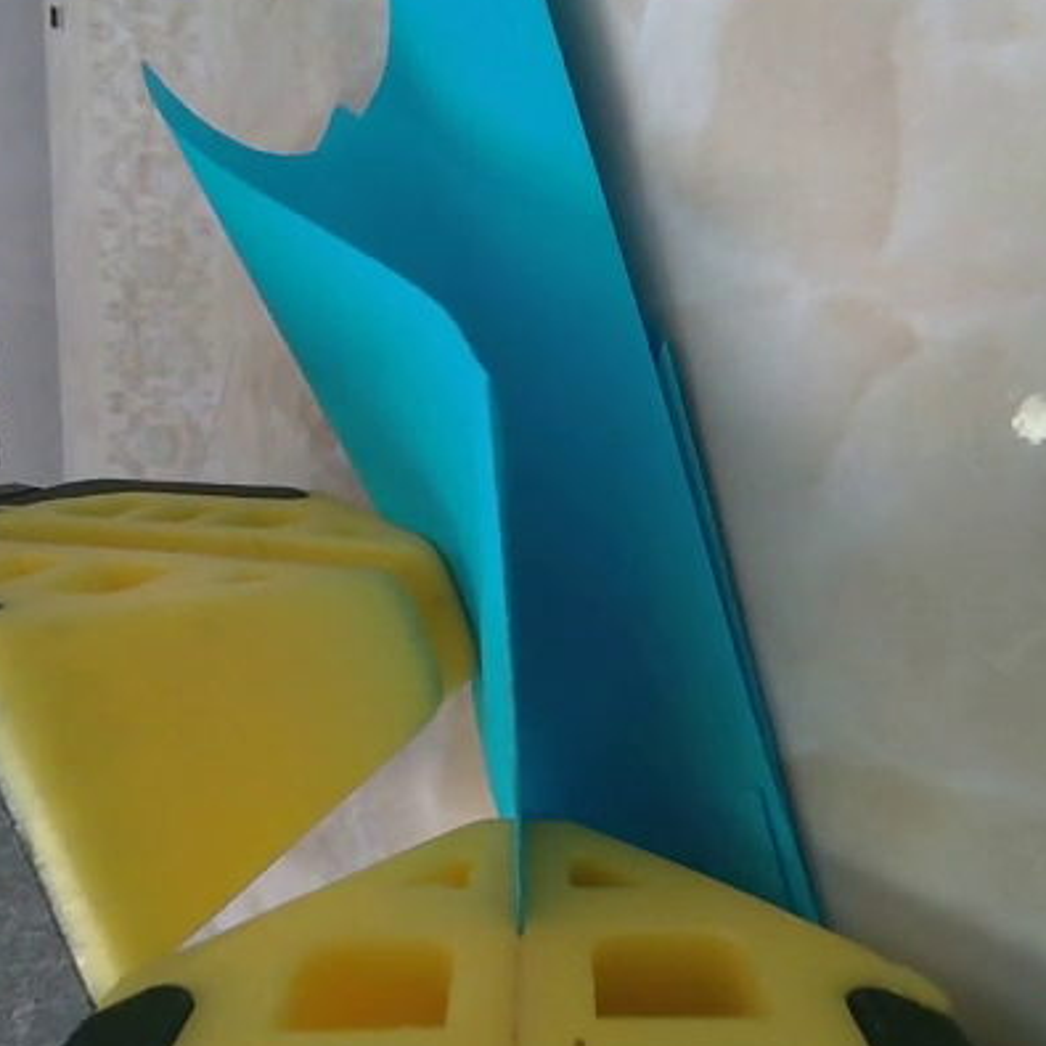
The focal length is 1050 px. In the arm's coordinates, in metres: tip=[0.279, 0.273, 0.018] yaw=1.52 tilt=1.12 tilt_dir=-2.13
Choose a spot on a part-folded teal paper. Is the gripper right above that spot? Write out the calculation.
Part-folded teal paper: at (435, 263)
Where the gripper would land: (529, 873)
Gap right in the picture ≈ -0.022 m
Gap up in the picture ≈ 0.059 m
Picture right, in the arm's axes = (cos(yaw), sin(yaw)) = (cos(1.52), sin(1.52)) = (0.051, 0.999)
Picture up, in the arm's axes = (-sin(yaw), cos(yaw)) = (-0.999, 0.051)
Move = gap right · picture right + gap up · picture up = -0.022 · (0.051, 0.999) + 0.059 · (-0.999, 0.051) = (-0.060, -0.019) m
New position = tip + move = (0.279, 0.273) + (-0.060, -0.019) = (0.219, 0.254) m
Length of the move = √((-0.060)² + (-0.019)²) = 0.063 m
Lined up (within 0.02 m)? 0.063 ≥ 0.02, so no
